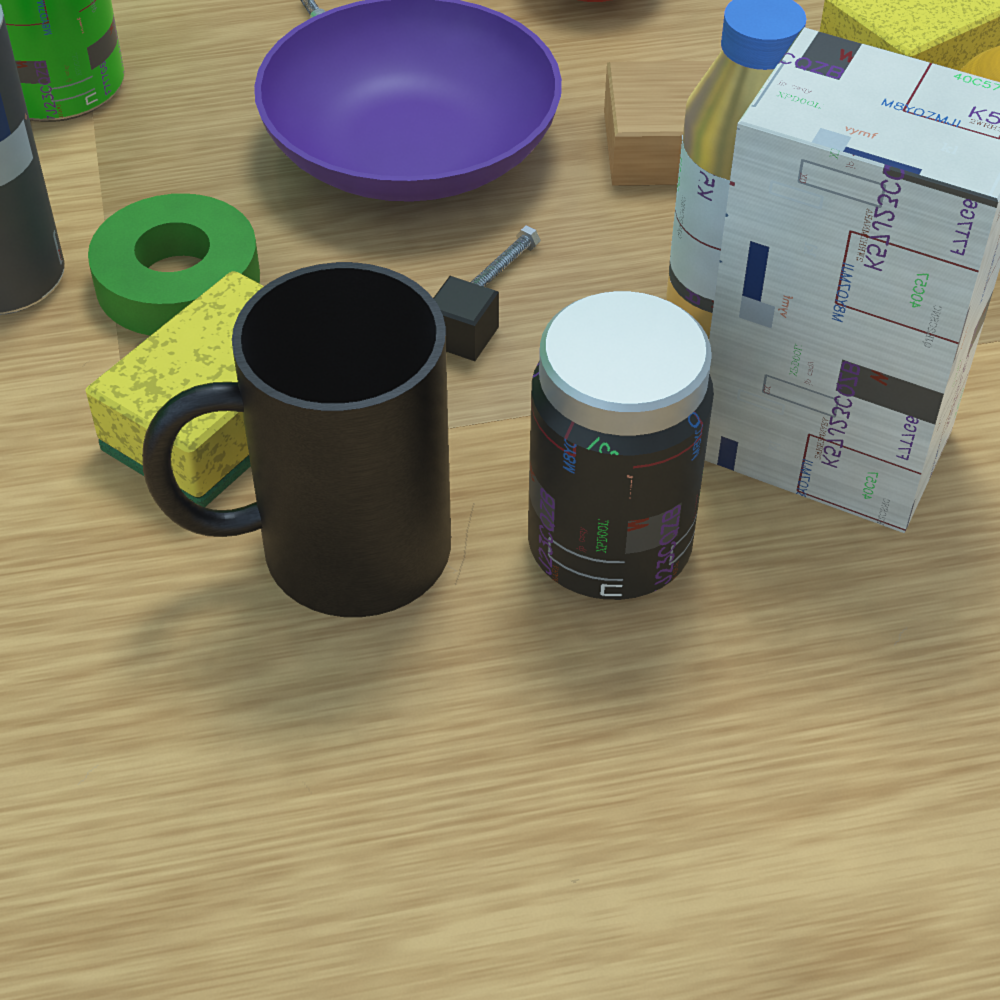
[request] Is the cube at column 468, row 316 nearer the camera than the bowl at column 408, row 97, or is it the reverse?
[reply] The cube
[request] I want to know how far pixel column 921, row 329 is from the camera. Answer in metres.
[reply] About 0.587m
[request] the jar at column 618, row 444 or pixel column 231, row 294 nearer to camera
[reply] The jar at column 618, row 444
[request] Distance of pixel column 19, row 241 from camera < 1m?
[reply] Yep
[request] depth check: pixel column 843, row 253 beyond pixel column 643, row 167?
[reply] Nope
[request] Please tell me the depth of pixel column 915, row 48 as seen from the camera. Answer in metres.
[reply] About 0.807m
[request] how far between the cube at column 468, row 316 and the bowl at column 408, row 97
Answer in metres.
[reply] About 0.176m
